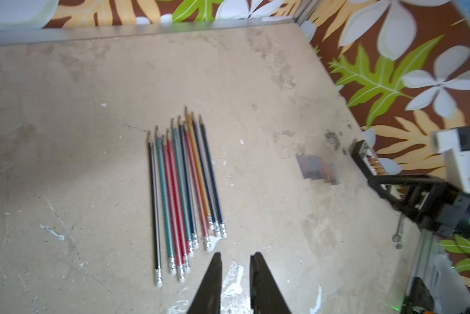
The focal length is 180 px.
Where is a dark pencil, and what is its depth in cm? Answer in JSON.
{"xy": [203, 128], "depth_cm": 30.1}
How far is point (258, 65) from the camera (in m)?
0.419
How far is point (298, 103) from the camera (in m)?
0.447
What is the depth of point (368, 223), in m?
0.438
